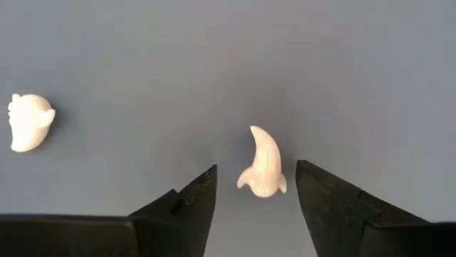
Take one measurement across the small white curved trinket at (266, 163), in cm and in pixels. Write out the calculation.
True size ≈ 2.8 cm
Edge pixels: (259, 196), (273, 138)
Apparent size = √((273 − 259)² + (196 − 138)²) = 60 px
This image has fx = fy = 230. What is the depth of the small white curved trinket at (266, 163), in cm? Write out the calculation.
Distance = focal length × true size / apparent size = 230 × 2.8 / 60 = 10.7 cm
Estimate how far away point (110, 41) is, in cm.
11.3
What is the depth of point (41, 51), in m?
0.113
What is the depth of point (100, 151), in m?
0.120
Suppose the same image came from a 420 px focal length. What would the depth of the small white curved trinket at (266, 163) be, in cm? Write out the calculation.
Distance = focal length × true size / apparent size = 420 × 2.8 / 60 = 19.6 cm
